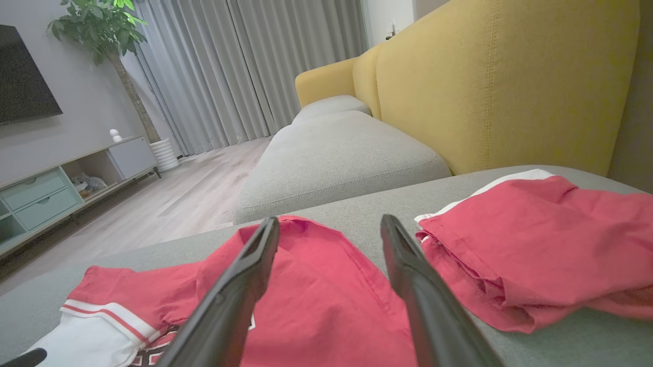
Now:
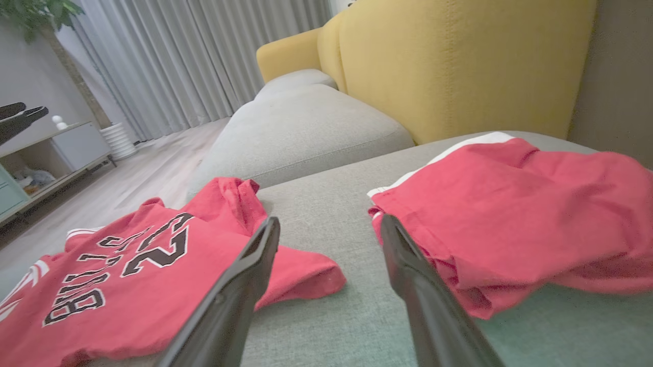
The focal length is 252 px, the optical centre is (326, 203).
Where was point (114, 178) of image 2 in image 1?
[158, 188]
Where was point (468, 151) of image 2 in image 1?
[510, 185]
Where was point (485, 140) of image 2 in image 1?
[526, 177]
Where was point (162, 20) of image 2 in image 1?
[212, 48]
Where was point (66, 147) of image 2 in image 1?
[119, 158]
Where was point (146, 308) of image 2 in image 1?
hidden
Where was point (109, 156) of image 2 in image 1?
[155, 168]
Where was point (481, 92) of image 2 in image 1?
[519, 127]
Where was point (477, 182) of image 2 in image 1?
[519, 215]
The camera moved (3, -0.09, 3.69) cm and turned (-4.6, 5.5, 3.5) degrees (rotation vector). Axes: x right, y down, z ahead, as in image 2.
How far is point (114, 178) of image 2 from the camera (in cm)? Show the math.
Same point in image 1: (158, 188)
Lens distortion: small
Corrected for the turn = (158, 188) rotated by (4.6, -5.5, -3.5) degrees = (118, 178)
Parallax in x = 118 - 114 = 4 px, too small to triangulate
Depth ≈ 216.0 cm
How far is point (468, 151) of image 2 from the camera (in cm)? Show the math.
Same point in image 1: (510, 185)
Lens distortion: small
Corrected for the turn = (510, 185) rotated by (4.6, -5.5, -3.5) degrees = (475, 156)
Parallax in x = 475 - 468 = 7 px, too small to triangulate
Depth ≈ 22.4 cm
